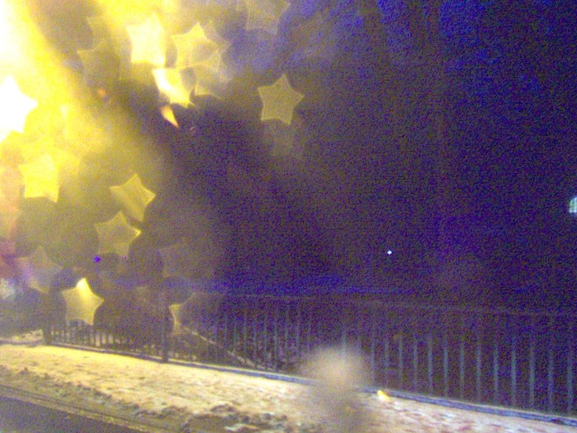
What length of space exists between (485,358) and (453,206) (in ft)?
14.5

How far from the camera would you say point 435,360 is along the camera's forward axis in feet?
51.5

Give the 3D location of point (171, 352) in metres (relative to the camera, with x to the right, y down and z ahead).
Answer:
(-2.17, 2.44, 12.25)

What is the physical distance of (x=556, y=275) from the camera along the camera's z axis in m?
23.4

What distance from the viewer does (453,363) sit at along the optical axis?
15144 mm

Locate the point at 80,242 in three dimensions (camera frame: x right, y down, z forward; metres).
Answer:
(-20.96, 2.47, 66.09)

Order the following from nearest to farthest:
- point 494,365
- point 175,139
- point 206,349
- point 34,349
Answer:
point 34,349
point 206,349
point 494,365
point 175,139

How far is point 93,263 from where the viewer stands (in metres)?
70.1

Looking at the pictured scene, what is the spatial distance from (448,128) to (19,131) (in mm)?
8266

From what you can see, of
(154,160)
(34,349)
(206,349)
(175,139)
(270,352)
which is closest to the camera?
(34,349)

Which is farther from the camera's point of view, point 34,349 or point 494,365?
point 494,365

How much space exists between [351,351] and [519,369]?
4393 mm

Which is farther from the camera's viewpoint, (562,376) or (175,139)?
(175,139)

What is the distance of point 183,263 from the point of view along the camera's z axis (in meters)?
54.1

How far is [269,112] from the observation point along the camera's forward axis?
19.5 meters

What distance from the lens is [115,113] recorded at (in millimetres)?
14563

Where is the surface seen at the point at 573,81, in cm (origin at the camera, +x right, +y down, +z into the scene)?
(876, -405, 2210)

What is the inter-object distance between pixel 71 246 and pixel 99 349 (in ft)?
216

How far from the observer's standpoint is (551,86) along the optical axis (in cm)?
1864

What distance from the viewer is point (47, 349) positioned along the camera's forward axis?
33.6 feet

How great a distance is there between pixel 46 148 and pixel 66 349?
9.54 meters

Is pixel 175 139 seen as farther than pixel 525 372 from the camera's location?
Yes

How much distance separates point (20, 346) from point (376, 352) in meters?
7.67
